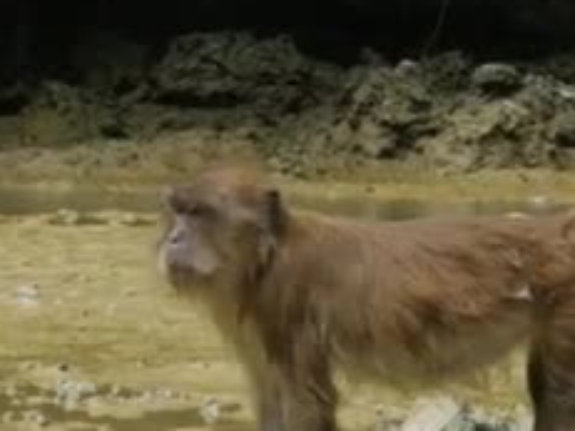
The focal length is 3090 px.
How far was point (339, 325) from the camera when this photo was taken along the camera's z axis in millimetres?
7996

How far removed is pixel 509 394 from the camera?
36.2ft

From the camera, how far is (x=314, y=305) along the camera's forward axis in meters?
8.00

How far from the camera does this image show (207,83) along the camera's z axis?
22.0 m

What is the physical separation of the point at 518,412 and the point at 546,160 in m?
9.80

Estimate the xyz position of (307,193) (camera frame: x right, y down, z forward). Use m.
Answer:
(0.12, -0.14, 18.92)

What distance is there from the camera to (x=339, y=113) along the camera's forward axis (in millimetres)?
21254

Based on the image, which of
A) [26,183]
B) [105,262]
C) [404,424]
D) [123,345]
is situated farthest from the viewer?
[26,183]

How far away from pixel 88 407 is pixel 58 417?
0.20m

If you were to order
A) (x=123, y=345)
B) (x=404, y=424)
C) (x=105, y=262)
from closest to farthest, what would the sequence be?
(x=404, y=424) → (x=123, y=345) → (x=105, y=262)

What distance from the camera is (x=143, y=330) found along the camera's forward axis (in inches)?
484

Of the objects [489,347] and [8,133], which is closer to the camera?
[489,347]

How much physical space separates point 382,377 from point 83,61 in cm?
1565

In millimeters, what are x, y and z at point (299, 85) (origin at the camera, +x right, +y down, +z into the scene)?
(89, -922, 22057)

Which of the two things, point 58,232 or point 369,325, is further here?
point 58,232

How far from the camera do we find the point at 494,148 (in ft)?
66.3

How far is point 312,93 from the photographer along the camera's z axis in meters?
22.1

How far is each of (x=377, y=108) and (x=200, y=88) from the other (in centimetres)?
166

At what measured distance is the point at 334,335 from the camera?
801 cm

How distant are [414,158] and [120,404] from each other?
1022 cm

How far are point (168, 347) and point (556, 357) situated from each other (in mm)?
4097

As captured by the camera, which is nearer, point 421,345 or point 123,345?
point 421,345

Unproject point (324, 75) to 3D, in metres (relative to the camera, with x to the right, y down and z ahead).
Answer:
(0.27, -1.01, 22.35)
